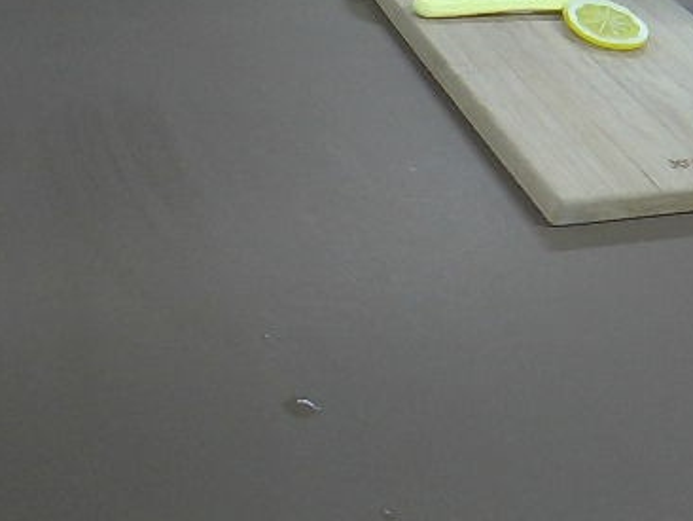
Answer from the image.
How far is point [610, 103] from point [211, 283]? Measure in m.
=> 0.293 metres or so.
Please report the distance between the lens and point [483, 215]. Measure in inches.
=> The camera is 18.4 inches from point [483, 215].
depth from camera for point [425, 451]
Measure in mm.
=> 337 millimetres, roughly.
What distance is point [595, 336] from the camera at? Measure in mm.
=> Its depth is about 404 millimetres.
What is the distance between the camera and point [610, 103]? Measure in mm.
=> Close to 551 millimetres.
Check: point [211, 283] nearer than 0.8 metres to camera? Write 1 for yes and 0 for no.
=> 1
